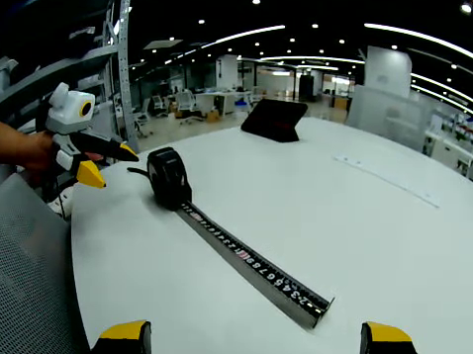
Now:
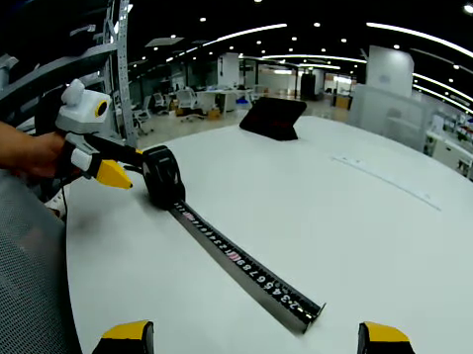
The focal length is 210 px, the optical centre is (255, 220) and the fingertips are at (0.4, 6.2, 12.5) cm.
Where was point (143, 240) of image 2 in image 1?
[148, 240]
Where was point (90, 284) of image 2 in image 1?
[96, 284]
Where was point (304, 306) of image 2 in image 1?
[314, 301]
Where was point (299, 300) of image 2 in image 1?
[308, 295]
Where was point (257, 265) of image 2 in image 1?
[267, 263]
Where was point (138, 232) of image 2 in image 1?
[143, 232]
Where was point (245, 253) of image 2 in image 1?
[254, 252]
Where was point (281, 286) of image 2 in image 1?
[290, 282]
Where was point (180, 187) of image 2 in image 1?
[187, 188]
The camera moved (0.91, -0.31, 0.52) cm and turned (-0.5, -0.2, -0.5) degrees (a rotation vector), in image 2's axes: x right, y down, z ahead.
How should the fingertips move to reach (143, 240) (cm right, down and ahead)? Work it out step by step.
Same point in image 1: (148, 240)
Lens distortion: too large to triangulate
Depth by eye: about 23.8 cm
Right of the camera: about -14.1 cm
Down from the camera: about 2.6 cm
Offset = (right, down, depth) - fingertips = (-14.1, 2.6, 23.8) - (0.4, 6.2, 12.5) = (-14.5, -3.6, 11.3) cm
Between the fingers? no
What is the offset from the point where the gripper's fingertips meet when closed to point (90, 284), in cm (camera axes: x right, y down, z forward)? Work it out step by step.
Same point in image 1: (96, 284)
Lens distortion: too large to triangulate
Depth by eye: about 17.5 cm
Right of the camera: about -18.7 cm
Down from the camera: about 7.2 cm
Offset = (right, down, depth) - fingertips = (-18.7, 7.2, 17.5) - (0.4, 6.2, 12.5) = (-19.1, 1.0, 5.0) cm
Between the fingers? no
